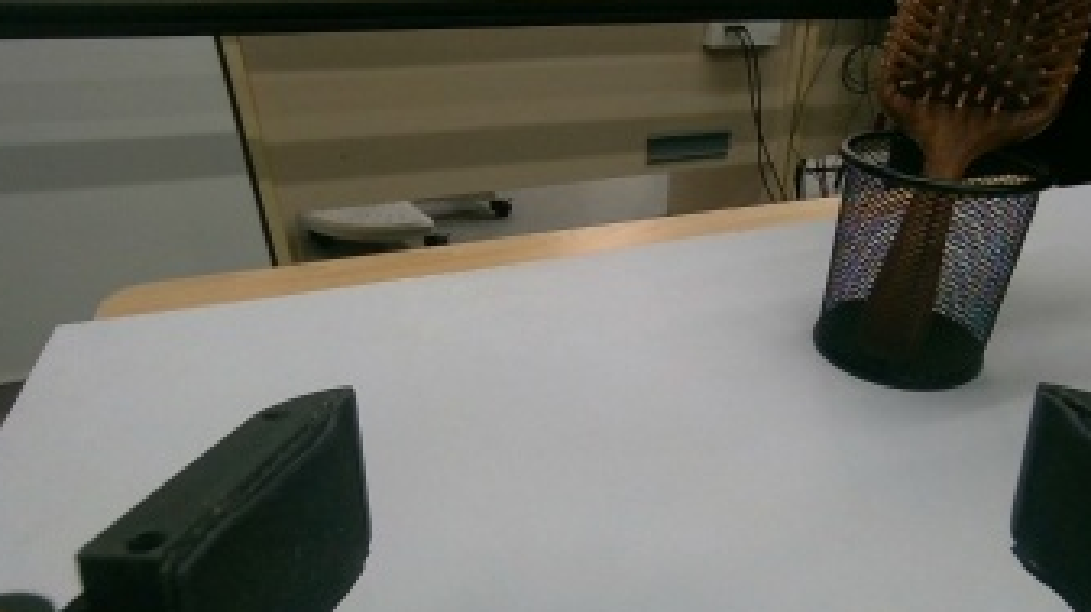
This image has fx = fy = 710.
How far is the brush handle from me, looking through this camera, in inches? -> 12.6
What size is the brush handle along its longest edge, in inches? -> 3.0
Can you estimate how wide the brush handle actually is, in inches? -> 1.0
